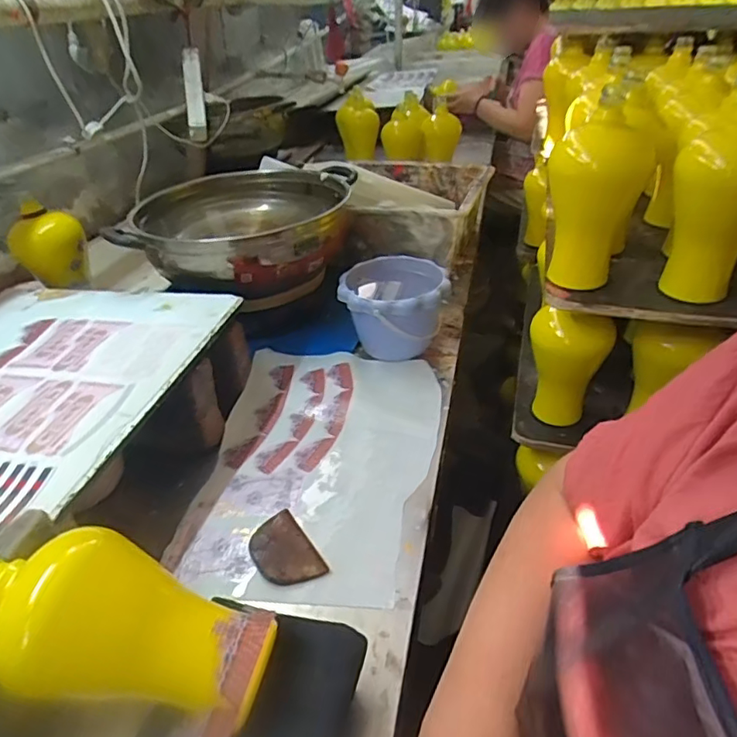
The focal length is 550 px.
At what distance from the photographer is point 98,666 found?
346 mm

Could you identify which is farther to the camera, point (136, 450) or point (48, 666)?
point (136, 450)

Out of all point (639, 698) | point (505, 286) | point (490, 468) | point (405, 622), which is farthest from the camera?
point (505, 286)

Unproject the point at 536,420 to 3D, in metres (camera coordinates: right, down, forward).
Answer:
(0.248, 0.077, 0.817)

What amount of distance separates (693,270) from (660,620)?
0.469 meters

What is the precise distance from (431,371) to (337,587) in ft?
1.255

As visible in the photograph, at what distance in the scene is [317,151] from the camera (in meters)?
2.528

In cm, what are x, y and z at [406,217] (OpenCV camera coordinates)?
(7.2, -29.0, 105.7)

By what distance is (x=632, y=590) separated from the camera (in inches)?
10.21

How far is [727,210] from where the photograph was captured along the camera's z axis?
1.750 ft

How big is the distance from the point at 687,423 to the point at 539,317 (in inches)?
19.75

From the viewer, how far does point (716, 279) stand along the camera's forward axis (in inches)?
23.24

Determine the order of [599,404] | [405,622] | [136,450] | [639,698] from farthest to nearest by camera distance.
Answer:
[599,404] → [136,450] → [405,622] → [639,698]

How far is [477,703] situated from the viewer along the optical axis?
0.339 metres

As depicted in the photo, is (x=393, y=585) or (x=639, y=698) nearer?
(x=639, y=698)

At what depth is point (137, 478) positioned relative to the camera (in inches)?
25.25

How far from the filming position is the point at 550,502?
0.422 meters

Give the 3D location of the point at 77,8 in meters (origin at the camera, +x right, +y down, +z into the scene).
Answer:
(-0.445, -0.550, 0.844)

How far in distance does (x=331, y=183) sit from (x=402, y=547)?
0.717 m

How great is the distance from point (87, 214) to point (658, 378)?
1.422m

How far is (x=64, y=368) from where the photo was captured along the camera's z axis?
64.8cm

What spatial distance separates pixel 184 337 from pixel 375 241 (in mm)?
548
